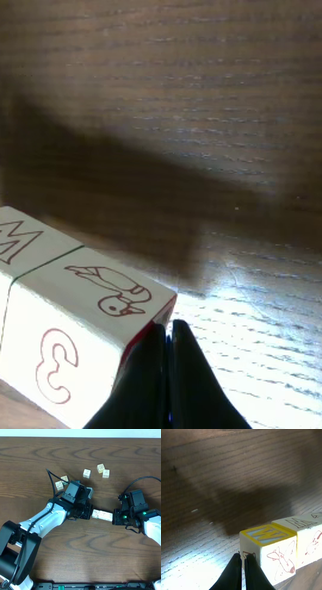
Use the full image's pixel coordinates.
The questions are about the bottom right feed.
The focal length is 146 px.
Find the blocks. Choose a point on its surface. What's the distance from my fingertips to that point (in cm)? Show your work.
Where the fingertips would meet: at (242, 561), depth: about 9.5 cm
Blocks: at (296, 545), depth: about 9.8 cm
Ahead = object depth - fingertip depth = 9.8 - 9.5 = 0.3 cm
Right of the fingertips: about 3.6 cm
Down from the fingertips: about -0.9 cm
Total distance = sqrt(ahead^2 + right^2 + down^2) = sqrt(0.3^2 + 3.6^2 + (-0.9)^2) = 3.7 cm
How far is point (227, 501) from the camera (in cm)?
13.3
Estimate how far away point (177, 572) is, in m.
0.116
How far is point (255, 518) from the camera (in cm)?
14.9
